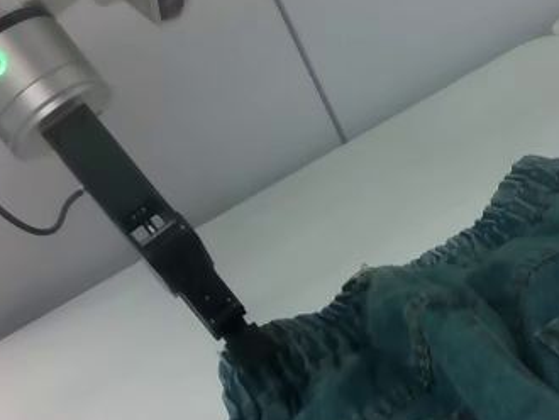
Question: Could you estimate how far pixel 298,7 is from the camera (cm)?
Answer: 81.7 centimeters

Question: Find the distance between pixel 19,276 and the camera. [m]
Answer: 0.823 meters

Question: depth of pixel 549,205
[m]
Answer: 0.534 meters

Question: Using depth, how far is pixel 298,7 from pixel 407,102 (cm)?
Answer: 12.4 centimeters

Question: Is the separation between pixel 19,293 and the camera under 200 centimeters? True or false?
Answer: true

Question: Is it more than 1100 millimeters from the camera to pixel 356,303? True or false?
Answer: false

